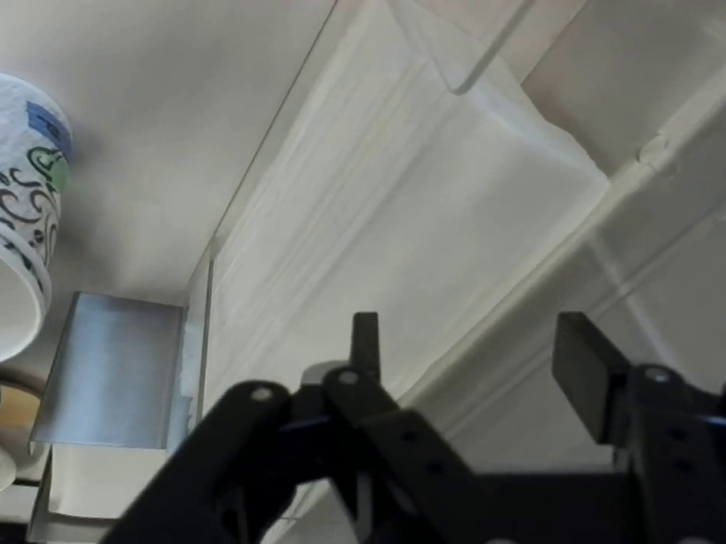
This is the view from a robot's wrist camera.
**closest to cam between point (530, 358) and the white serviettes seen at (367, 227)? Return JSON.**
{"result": "white serviettes seen at (367, 227)"}

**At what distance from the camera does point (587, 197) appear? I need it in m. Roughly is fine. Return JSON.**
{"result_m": 0.20}

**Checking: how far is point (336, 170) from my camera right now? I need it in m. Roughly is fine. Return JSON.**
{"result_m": 0.22}

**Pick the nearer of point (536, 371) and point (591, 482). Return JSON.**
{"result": "point (591, 482)"}

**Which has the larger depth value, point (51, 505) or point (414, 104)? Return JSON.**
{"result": "point (51, 505)"}

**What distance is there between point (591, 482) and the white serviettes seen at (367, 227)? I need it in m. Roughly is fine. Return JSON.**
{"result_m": 0.12}

